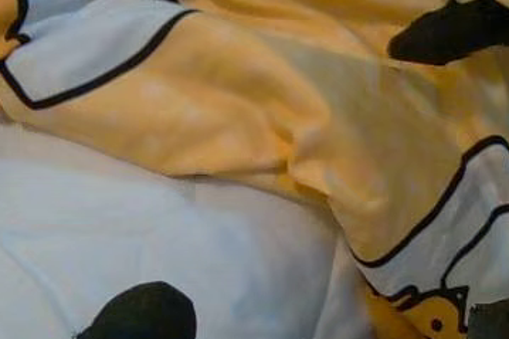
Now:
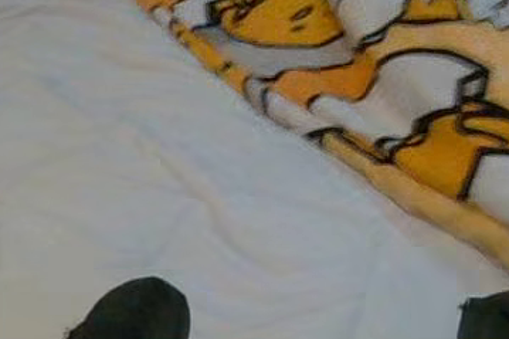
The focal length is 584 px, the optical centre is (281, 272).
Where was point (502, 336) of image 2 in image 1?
on the gripper
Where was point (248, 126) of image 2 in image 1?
out of view
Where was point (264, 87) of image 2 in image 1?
out of view
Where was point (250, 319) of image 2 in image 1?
out of view
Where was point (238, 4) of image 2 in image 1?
out of view
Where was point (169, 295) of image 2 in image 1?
on the gripper
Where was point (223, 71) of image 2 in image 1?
out of view
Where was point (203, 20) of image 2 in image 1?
out of view
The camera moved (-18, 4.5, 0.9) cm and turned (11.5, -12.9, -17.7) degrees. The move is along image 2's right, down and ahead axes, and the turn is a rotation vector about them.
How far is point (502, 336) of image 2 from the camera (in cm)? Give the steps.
Match in image 1: it moves with the camera, so can't triangulate
Depth: about 8.8 cm
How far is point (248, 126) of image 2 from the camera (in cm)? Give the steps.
Match in image 1: out of view, so can't triangulate
Depth: about 42.2 cm
